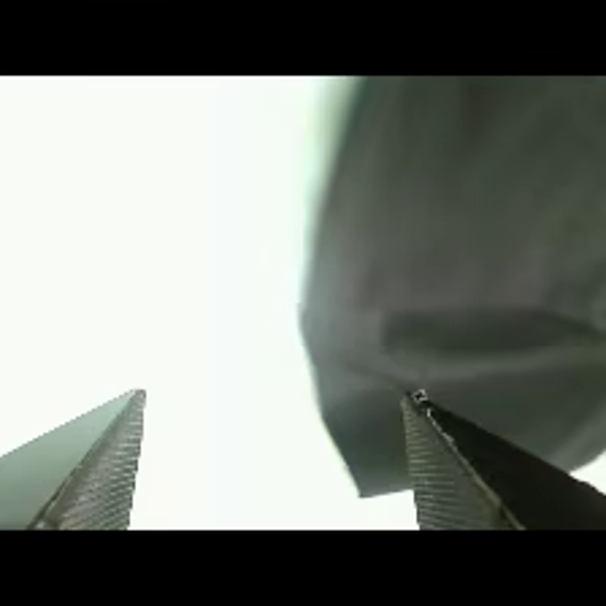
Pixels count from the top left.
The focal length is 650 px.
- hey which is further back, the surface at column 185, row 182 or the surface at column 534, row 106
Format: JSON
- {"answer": "surface at column 534, row 106"}
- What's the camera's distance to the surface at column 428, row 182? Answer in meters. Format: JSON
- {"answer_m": 0.200}
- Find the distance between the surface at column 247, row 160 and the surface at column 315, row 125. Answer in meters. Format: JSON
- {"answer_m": 0.020}
